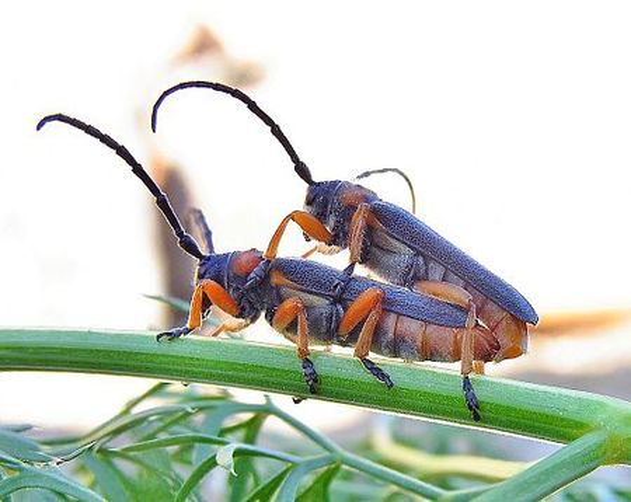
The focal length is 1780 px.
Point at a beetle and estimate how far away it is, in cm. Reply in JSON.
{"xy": [316, 299], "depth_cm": 6.6}
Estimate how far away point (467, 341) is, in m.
0.062
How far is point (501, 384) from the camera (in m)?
0.057
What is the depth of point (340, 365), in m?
0.058
